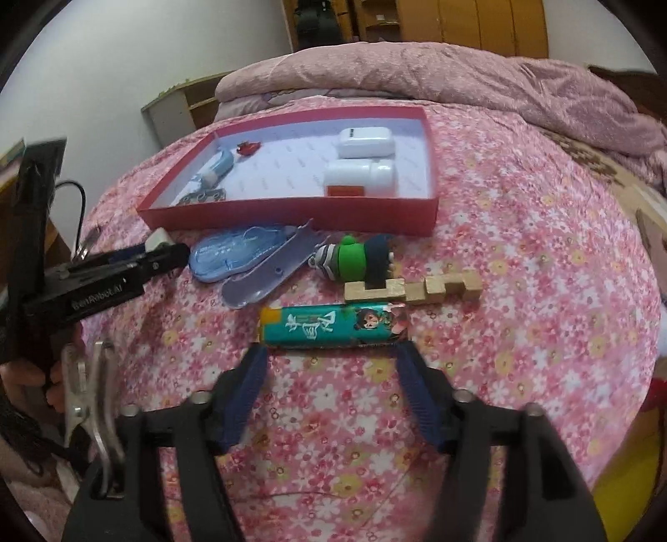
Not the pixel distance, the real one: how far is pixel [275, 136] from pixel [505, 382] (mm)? 341 millimetres.
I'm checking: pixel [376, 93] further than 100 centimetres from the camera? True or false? False.
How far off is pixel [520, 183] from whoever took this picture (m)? 0.162 metres.
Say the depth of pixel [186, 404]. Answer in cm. 6.8 centimetres.
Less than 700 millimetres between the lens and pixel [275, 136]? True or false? True.
